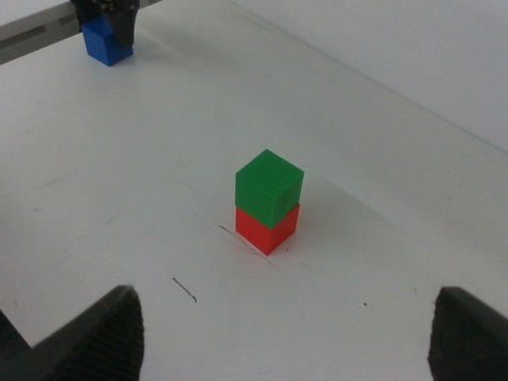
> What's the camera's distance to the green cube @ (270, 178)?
18.5 inches
